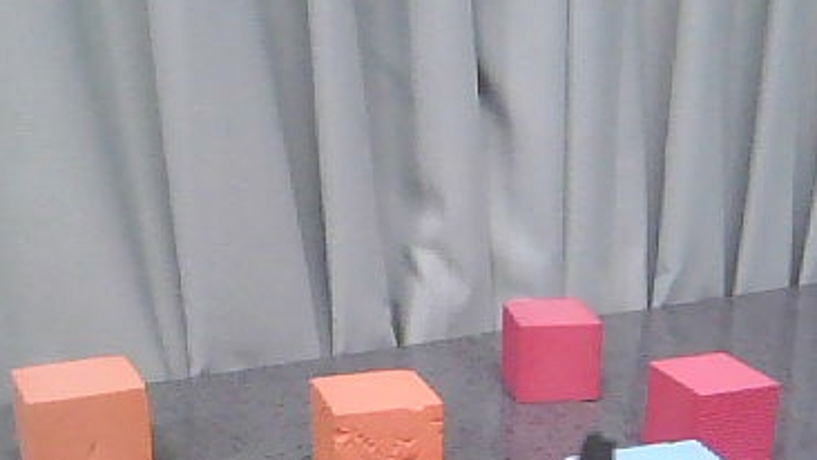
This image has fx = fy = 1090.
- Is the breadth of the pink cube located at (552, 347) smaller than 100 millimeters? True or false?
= true
